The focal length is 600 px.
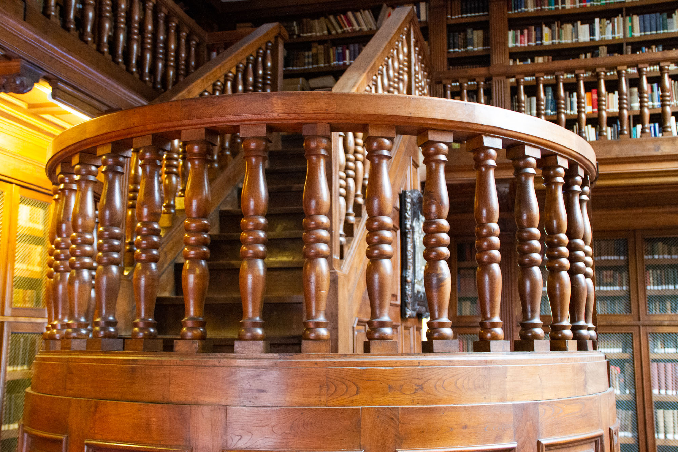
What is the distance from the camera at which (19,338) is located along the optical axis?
12.8 ft

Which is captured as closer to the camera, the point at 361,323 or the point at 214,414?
the point at 214,414

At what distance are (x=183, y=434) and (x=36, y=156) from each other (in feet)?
10.8

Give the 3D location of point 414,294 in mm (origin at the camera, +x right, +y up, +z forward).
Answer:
(427, -386, 3398)

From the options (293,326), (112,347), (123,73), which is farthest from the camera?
(123,73)

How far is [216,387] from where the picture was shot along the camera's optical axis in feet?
4.47

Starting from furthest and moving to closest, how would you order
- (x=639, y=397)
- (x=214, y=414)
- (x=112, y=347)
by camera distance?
(x=639, y=397) → (x=112, y=347) → (x=214, y=414)

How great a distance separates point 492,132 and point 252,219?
25.5 inches

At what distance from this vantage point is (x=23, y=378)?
155 inches

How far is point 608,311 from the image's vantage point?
20.0 feet

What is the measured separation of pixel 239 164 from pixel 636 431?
4.73 m

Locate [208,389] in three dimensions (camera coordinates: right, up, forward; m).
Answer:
(-0.30, -0.37, 1.37)

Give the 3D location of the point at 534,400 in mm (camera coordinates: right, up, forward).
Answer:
(475, -424, 1462)

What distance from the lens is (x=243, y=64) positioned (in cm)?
404

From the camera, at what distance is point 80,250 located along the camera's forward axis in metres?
1.66

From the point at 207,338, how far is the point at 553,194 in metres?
1.39

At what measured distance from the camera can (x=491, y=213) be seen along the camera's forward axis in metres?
1.52

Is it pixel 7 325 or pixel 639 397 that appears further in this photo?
pixel 639 397

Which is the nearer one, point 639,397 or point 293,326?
point 293,326

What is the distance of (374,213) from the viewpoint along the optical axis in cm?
143

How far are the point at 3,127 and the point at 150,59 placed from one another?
1007 mm

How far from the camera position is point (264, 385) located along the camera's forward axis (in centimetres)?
134

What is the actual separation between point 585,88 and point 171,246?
4587 millimetres
